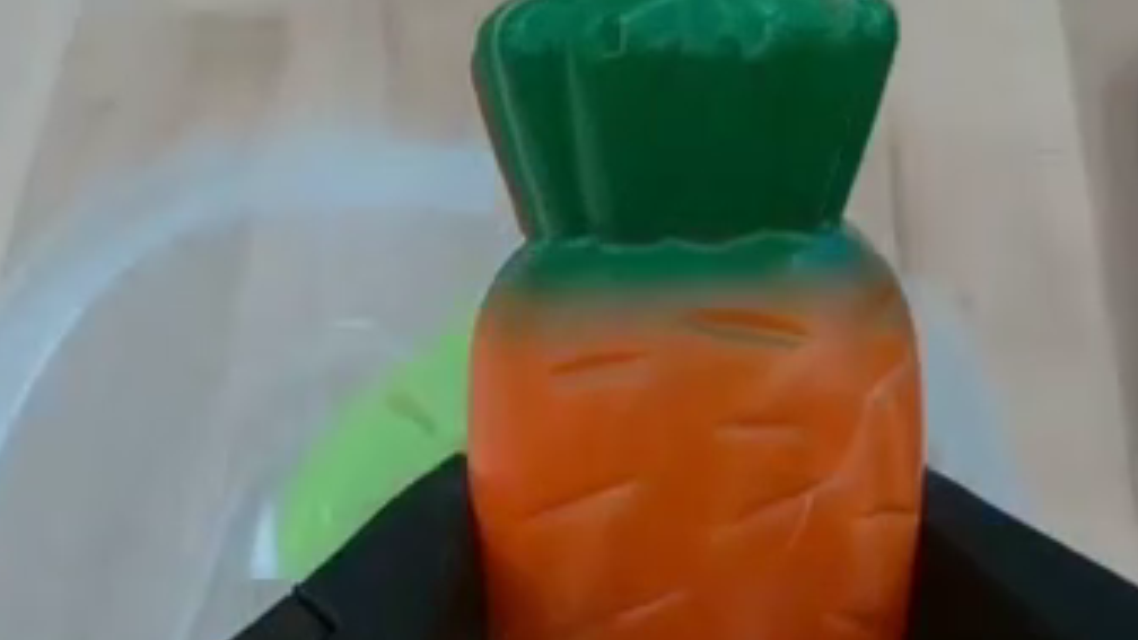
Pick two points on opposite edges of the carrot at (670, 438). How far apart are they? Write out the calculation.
Physical size ≈ 3.4 cm
Edge pixels: (472, 438), (919, 438)
Apparent size = 919 - 472 = 447 px
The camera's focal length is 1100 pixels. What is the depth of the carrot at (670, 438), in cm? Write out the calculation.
Distance = focal length × physical size / apparent size = 1100 × 3.4 / 447 = 8.4 cm
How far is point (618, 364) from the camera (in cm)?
8.0
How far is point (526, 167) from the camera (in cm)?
8.5
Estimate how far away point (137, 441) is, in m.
0.209
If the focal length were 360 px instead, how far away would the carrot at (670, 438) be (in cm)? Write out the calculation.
Distance = focal length × physical size / apparent size = 360 × 3.4 / 447 = 2.7 cm
